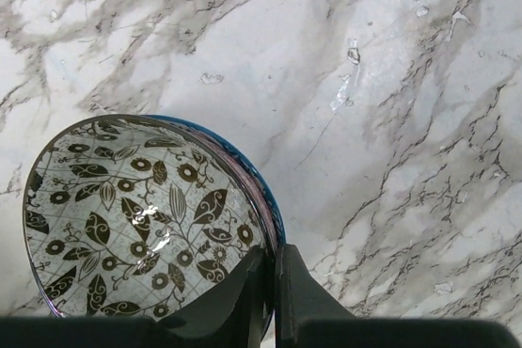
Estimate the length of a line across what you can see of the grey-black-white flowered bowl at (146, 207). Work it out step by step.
Actual size ≈ 11.4 cm
Edges: (23, 213), (281, 220)
Size in pixels = √((281 - 23)² + (220 - 213)²) = 258 px
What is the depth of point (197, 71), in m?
0.204
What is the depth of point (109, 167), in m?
0.175
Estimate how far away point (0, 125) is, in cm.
21.3
